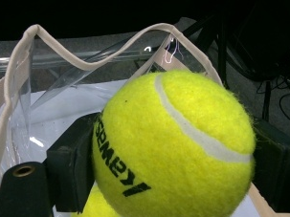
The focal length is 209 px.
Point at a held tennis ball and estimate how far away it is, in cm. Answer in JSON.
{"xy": [173, 151], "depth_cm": 6.3}
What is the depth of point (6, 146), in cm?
32.2
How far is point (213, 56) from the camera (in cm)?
154.3
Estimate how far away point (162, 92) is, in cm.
7.0
